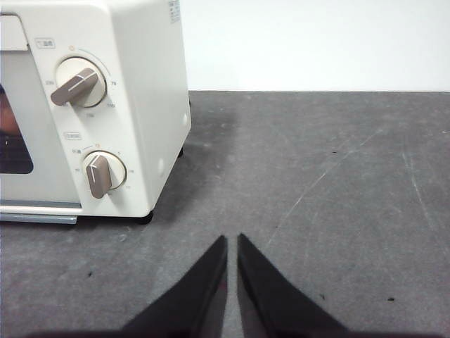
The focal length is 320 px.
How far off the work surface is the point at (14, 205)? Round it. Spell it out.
three centimetres
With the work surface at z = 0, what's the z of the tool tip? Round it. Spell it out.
twelve centimetres
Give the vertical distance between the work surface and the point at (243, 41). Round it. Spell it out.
ten centimetres
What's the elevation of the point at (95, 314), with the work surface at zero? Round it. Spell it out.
zero centimetres
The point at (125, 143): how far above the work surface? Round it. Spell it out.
ten centimetres
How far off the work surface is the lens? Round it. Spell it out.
twenty-one centimetres
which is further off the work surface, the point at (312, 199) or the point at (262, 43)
the point at (262, 43)
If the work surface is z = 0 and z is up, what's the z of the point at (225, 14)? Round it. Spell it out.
fifteen centimetres
